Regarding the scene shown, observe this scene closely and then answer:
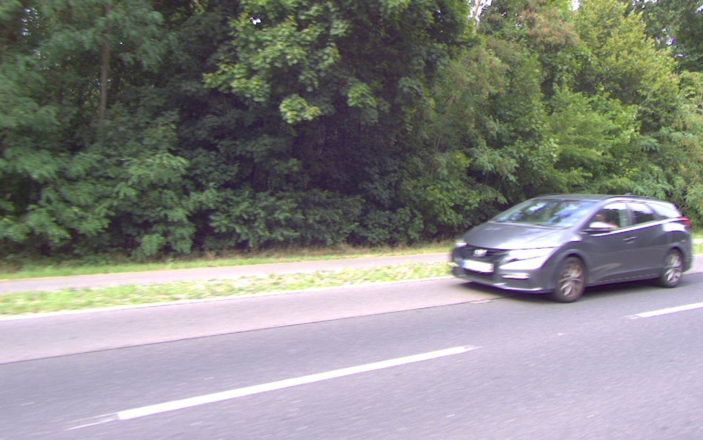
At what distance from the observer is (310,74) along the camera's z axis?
1166 cm

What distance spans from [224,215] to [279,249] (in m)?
1.86

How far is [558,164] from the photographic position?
68.3 feet

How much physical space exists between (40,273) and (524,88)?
15.5 metres

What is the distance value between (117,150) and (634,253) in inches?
443

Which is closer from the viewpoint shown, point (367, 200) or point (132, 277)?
point (132, 277)

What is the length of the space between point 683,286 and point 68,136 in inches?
648

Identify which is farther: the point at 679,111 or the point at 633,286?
the point at 679,111

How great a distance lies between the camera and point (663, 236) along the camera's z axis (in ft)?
28.1

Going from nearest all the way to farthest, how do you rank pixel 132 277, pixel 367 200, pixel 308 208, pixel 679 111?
1. pixel 132 277
2. pixel 308 208
3. pixel 367 200
4. pixel 679 111

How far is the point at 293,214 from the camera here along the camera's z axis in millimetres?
14350

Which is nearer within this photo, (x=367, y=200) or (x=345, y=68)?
(x=345, y=68)

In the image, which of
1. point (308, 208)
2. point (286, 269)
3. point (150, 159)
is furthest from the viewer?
point (308, 208)

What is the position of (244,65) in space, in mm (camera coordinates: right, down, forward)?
(-2655, -3654, 12428)

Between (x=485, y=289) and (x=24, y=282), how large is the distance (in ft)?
23.1

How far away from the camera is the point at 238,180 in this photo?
15.0 metres

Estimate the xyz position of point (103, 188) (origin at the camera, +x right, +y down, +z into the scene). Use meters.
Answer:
(-5.91, -0.70, 11.98)

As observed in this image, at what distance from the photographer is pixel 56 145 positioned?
503 inches

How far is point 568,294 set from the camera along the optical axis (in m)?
7.57

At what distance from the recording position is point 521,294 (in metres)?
7.44

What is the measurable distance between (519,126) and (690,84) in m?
18.5

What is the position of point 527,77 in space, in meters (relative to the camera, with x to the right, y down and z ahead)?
(6.05, -4.72, 17.95)

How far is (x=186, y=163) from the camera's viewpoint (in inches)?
561
